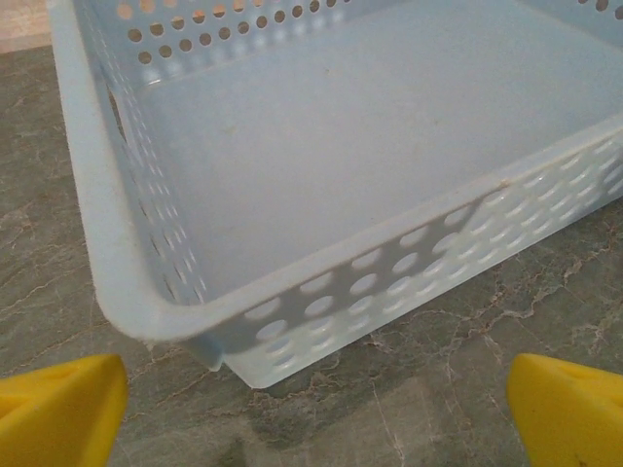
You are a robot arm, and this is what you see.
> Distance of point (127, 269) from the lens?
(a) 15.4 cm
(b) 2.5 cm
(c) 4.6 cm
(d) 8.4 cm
d
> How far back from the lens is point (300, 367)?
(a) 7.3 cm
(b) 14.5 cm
b
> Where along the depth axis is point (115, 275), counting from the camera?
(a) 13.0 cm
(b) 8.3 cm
b
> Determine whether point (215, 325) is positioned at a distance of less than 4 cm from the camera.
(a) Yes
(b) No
b
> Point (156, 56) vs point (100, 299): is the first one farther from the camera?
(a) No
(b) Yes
b
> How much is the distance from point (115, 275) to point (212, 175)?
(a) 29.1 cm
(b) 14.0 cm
b
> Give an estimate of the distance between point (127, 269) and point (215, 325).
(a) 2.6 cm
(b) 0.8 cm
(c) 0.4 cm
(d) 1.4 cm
a
